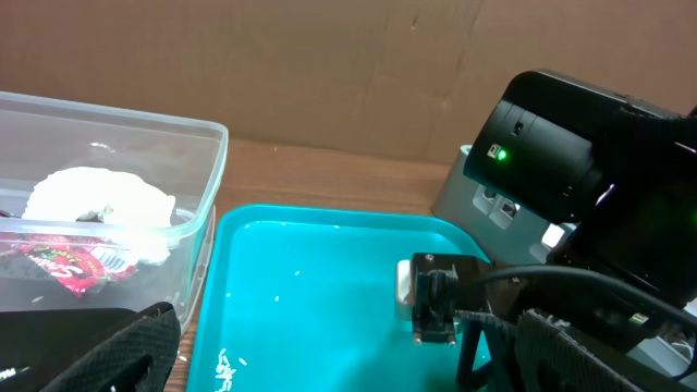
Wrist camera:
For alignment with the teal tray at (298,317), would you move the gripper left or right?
left
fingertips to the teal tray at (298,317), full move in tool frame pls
42 mm to the left; 150 mm down; 152 mm forward.
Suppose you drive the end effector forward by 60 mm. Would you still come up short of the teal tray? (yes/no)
Yes.
